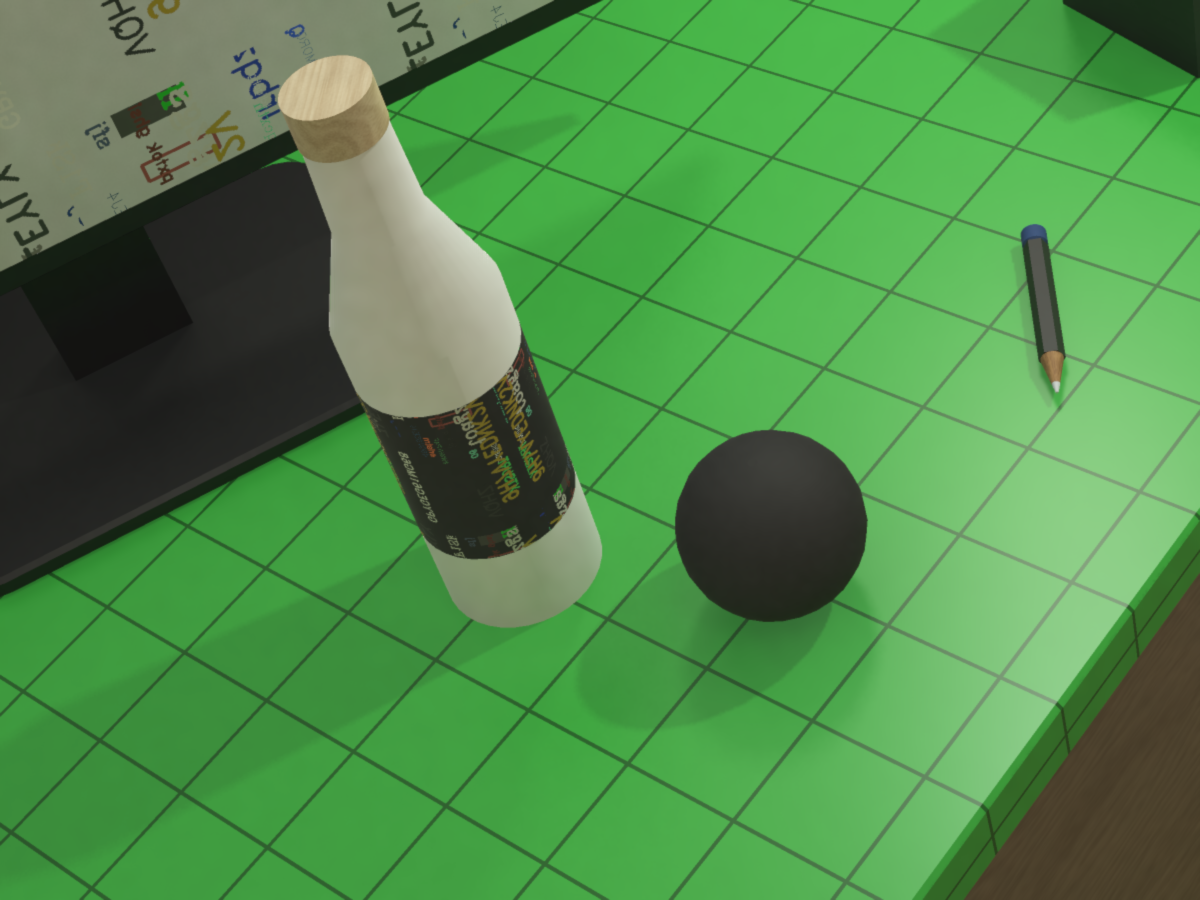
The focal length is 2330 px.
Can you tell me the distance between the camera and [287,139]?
0.94 m

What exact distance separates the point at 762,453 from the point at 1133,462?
14.3 centimetres

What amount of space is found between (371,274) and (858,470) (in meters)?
0.22

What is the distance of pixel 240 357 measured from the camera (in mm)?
971

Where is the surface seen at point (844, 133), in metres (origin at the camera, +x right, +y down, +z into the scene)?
(0.104, -0.134, 0.989)

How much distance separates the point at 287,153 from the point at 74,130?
0.09 m

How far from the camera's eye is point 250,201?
3.411 ft

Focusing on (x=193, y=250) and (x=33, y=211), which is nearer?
(x=33, y=211)

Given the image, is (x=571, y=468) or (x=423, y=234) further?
(x=571, y=468)

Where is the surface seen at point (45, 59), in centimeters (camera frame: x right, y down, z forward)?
(-20.9, -14.7, 87.7)

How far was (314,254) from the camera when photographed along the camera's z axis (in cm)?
100.4

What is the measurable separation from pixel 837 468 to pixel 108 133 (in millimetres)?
323

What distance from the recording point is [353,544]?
89.8cm

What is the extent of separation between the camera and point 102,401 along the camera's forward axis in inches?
38.33

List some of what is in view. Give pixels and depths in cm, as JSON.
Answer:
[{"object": "pencil", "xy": [1043, 302], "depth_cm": 88.2}, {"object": "ball", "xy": [771, 525], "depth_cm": 77.6}]

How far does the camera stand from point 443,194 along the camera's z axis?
3.367 ft

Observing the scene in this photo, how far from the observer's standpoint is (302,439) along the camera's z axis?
937 mm

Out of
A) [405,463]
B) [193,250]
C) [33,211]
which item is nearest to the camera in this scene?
[405,463]
